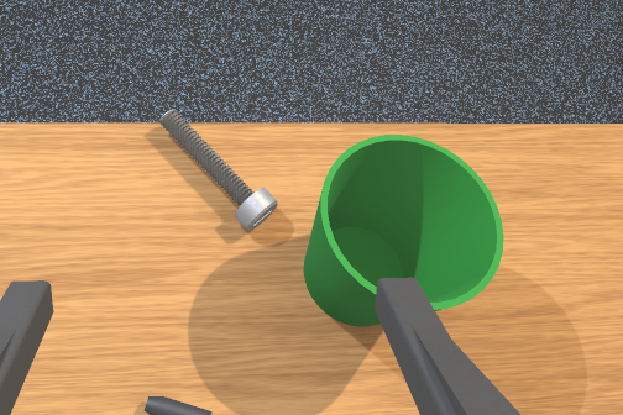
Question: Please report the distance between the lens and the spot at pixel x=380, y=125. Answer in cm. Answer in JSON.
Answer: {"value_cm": 39.8}

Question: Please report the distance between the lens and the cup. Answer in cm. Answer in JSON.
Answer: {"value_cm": 34.3}

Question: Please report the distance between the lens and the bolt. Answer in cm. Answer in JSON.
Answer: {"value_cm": 34.9}

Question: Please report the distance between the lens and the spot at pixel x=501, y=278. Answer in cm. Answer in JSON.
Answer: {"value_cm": 36.1}

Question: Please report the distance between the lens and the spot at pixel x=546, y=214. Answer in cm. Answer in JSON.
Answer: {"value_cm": 38.4}

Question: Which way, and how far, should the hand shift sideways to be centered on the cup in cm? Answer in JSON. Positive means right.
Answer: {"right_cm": 9.9}

